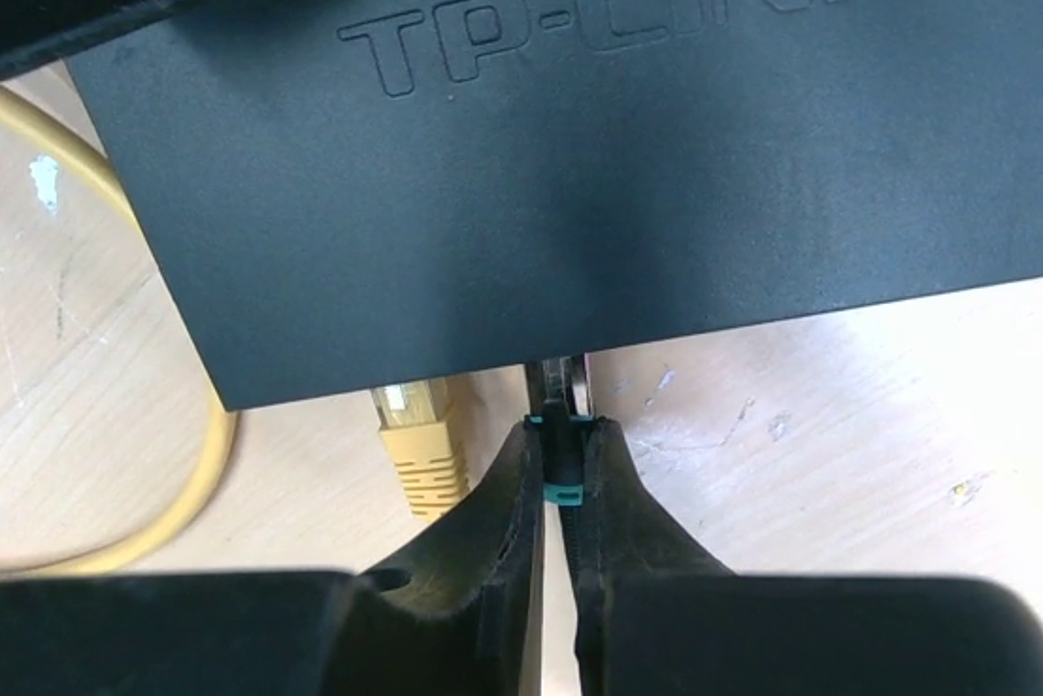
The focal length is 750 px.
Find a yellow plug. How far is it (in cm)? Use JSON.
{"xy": [419, 436], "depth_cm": 13.7}
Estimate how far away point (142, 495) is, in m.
0.168
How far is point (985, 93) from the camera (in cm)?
9.6
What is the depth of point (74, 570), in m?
0.176
